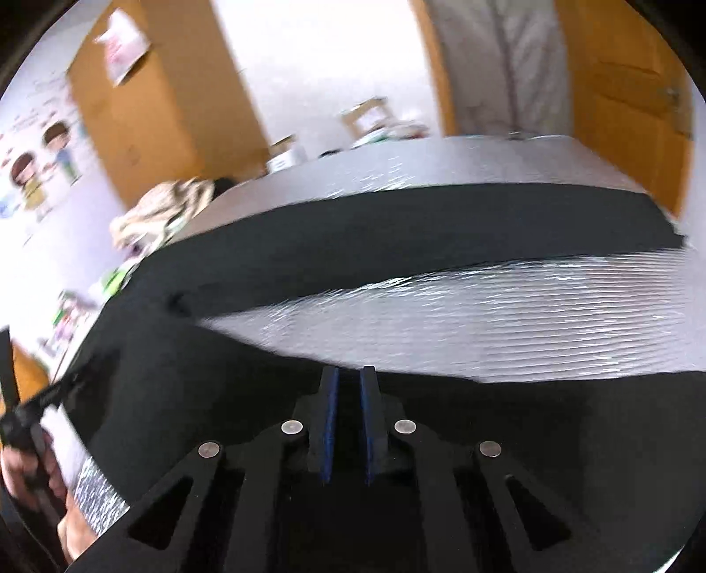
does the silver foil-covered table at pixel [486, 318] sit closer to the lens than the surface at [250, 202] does Yes.
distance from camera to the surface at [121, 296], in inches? 13.5 inches, roughly.
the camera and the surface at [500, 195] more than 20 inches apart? No.
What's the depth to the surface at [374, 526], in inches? Roughly 3.5 inches from the viewpoint.
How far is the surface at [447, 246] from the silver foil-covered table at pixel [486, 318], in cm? Approximately 7.7 centimetres.
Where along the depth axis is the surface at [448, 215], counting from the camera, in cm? 24.1 centimetres from the camera.
